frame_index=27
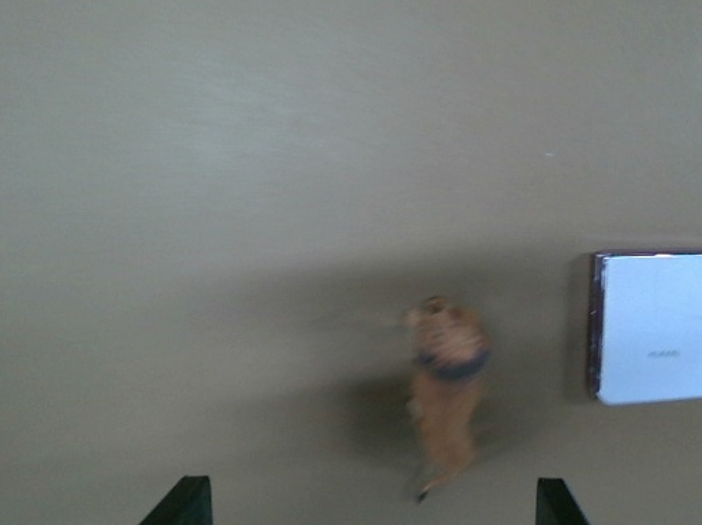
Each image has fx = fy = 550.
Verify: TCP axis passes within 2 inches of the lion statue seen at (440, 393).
yes
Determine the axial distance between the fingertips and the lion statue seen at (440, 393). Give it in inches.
approximately 4.9 inches
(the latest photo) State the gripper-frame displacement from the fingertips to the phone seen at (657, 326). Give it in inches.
5.9 inches to the right, 0.9 inches up, 6.0 inches forward
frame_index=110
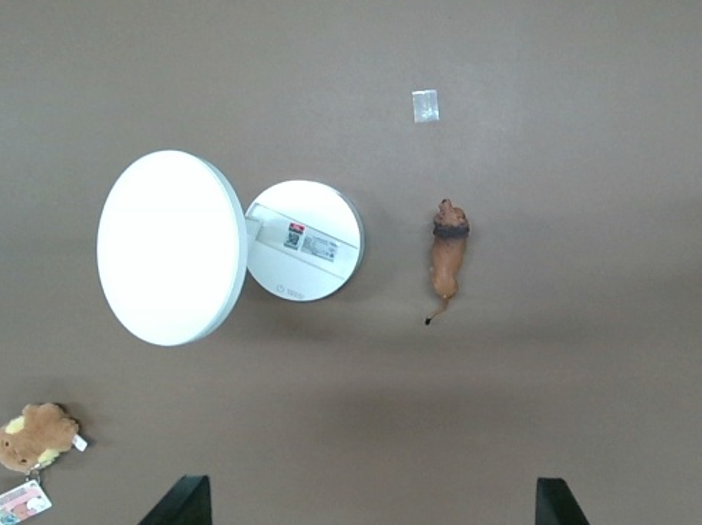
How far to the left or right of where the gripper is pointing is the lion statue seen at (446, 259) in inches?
1.7 inches to the right
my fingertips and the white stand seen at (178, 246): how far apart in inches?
approximately 8.7 inches
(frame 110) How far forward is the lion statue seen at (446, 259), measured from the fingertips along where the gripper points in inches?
approximately 14.2 inches
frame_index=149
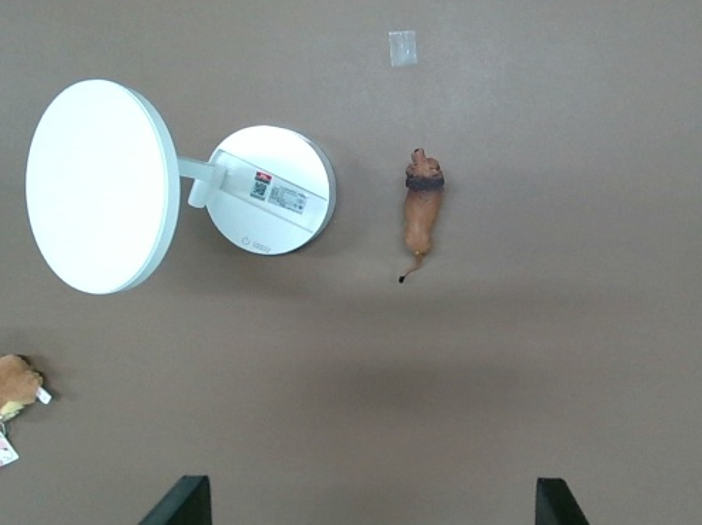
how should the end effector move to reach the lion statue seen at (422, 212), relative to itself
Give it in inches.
0.8 inches to the right, 3.7 inches up, 13.1 inches forward
